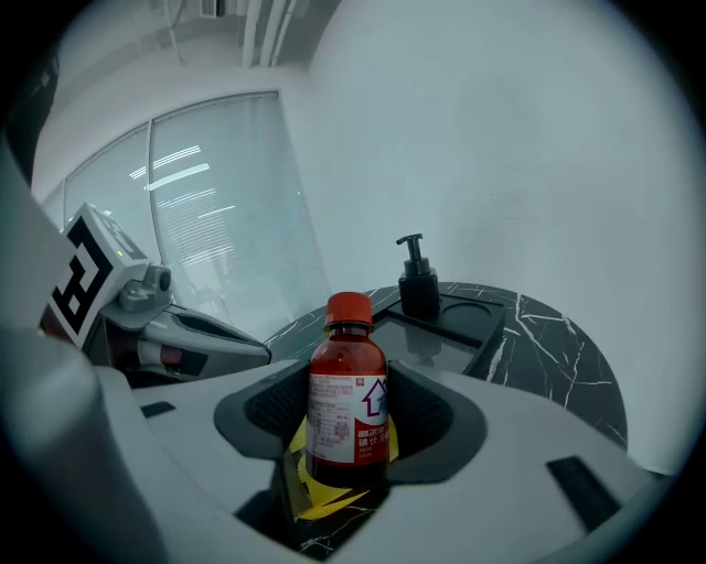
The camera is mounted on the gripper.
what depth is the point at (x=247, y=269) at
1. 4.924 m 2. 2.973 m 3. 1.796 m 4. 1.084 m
4.
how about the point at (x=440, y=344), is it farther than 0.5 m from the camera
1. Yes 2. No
2.
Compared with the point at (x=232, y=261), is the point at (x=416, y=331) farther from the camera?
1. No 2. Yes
1.
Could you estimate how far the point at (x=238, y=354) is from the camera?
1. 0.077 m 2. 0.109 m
2.
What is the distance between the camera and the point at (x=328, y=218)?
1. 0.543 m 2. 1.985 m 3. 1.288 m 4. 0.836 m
3.
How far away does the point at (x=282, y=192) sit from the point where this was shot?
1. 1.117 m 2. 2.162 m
1.
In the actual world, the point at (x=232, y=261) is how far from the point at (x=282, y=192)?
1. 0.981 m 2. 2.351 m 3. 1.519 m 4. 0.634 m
4.
